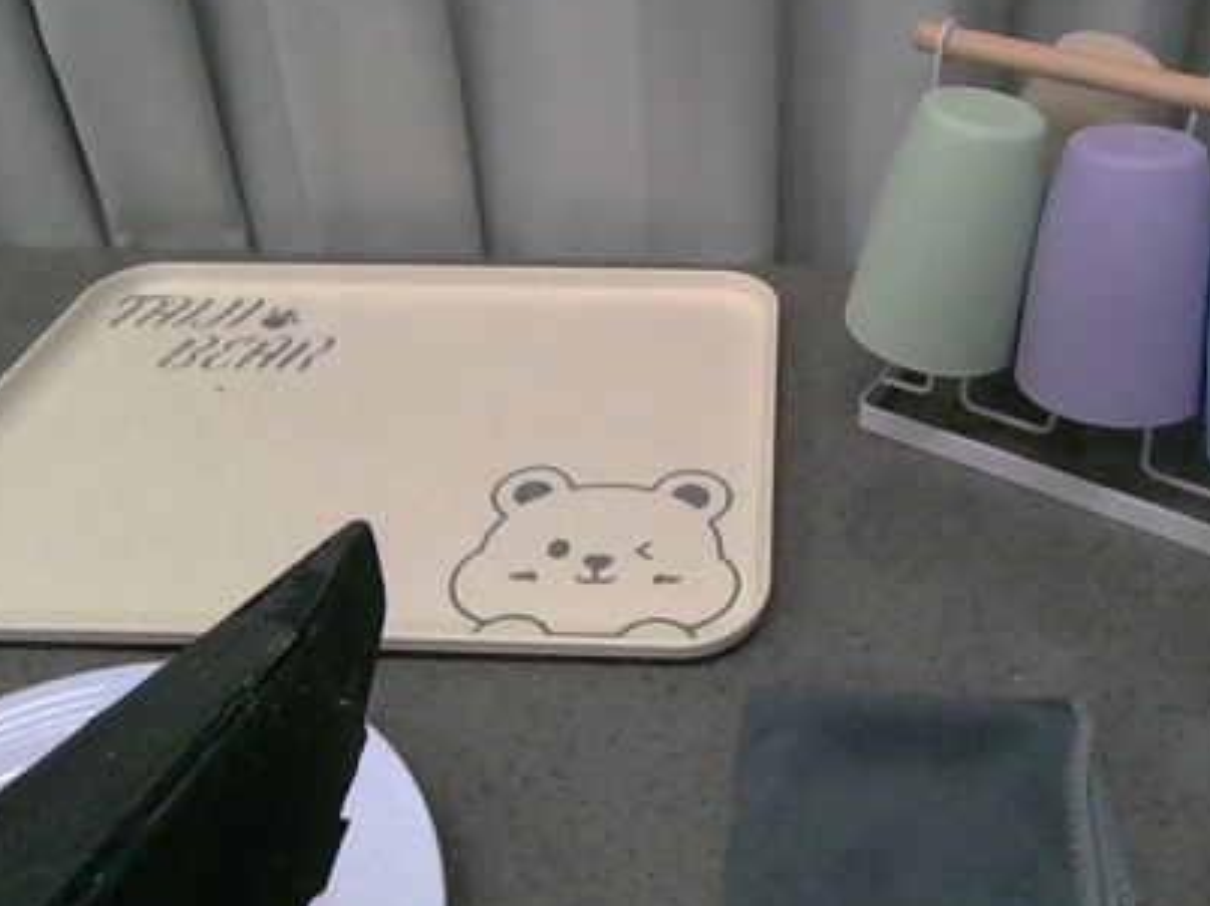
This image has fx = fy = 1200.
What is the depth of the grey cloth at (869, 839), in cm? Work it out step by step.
True size ≈ 12.2 cm
Opposite edges: (729, 839), (1115, 839)
Size in the image = 1115 − 729 = 386 px
Depth = focal length × true size ÷ size in the image = 1200 × 12.2 ÷ 386 = 37.9 cm
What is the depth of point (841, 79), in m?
0.681
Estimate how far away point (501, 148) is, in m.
0.696
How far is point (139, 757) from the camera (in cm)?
7.2
